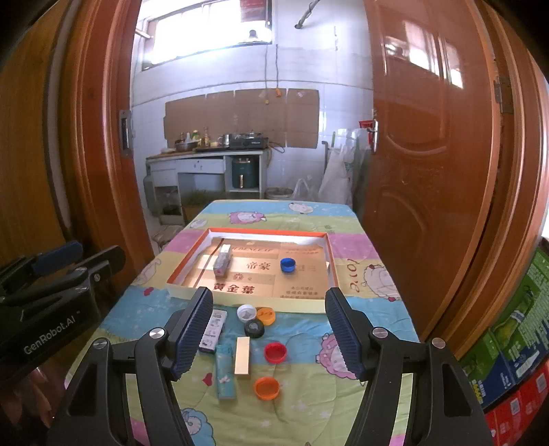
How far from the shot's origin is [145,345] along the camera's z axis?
0.207 ft

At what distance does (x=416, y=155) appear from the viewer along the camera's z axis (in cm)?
60.6

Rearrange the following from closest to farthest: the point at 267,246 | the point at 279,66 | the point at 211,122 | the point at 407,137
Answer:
the point at 267,246, the point at 407,137, the point at 279,66, the point at 211,122

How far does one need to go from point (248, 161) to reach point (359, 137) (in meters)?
1.207

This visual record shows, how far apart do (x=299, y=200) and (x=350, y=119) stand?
4.066ft

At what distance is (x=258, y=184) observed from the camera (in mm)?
1926

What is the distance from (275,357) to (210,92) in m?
2.503

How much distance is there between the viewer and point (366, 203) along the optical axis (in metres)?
1.159

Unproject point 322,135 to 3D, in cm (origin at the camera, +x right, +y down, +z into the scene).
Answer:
(54.9, -105.6, 202.0)

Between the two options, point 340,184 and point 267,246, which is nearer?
point 267,246

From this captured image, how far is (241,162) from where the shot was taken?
1.847 metres

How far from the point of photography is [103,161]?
279mm

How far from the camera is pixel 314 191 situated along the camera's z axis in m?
1.626

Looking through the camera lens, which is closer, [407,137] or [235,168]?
[407,137]

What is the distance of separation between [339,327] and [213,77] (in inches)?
101.69

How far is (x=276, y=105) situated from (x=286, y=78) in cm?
33.1

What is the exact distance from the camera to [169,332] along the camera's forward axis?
0.075 m

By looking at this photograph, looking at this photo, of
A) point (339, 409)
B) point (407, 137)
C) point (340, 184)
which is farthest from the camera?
point (340, 184)

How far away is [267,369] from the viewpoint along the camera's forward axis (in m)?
0.235

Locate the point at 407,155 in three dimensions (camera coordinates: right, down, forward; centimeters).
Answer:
(54.4, -31.4, 67.4)

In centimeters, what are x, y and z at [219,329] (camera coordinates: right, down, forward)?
(-7.5, 13.9, 28.6)

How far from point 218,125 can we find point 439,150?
2.171 meters

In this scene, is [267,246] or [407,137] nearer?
[267,246]
